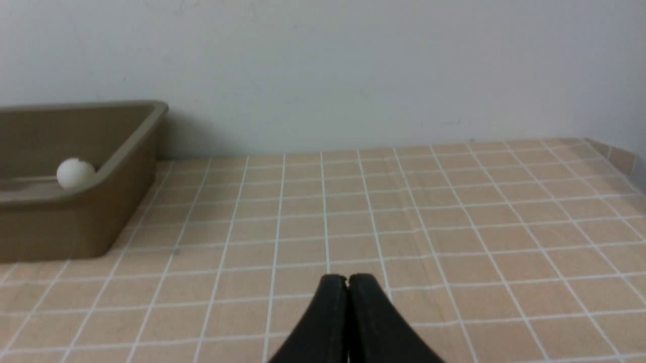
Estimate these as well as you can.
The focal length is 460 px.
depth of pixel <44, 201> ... 0.354 m
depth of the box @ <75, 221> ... 0.390 m
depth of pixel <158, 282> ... 0.393 m
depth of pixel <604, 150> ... 0.598 m
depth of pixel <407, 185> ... 0.519 m
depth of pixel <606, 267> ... 0.385 m
